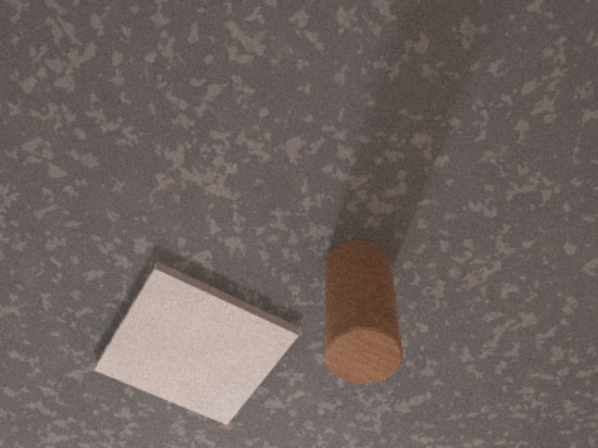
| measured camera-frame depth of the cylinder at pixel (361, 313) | 32.2 centimetres. |
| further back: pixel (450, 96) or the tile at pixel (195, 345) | The tile at pixel (195, 345). |
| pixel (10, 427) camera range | 46.3 centimetres. |
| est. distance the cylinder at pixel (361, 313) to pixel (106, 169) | 14.5 centimetres. |
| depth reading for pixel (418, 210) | 36.1 centimetres. |
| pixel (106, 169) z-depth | 35.4 centimetres. |
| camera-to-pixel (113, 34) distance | 31.6 centimetres. |
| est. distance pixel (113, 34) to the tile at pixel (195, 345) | 18.0 centimetres. |
